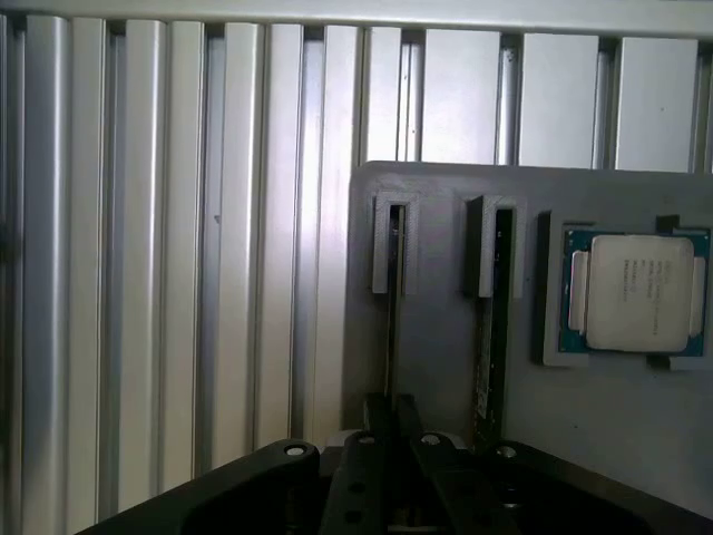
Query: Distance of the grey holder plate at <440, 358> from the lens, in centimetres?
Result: 16.9 centimeters
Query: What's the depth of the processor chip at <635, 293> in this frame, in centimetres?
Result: 15.5 centimeters
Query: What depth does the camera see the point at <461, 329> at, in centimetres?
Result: 16.9 centimeters
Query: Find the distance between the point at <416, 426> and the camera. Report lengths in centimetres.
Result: 12.1 centimeters
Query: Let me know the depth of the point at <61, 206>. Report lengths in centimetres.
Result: 18.1 centimeters
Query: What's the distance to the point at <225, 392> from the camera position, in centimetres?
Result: 18.2 centimeters
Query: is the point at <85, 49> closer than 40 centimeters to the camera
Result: Yes
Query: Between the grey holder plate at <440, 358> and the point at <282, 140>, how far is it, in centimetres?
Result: 10.8 centimeters
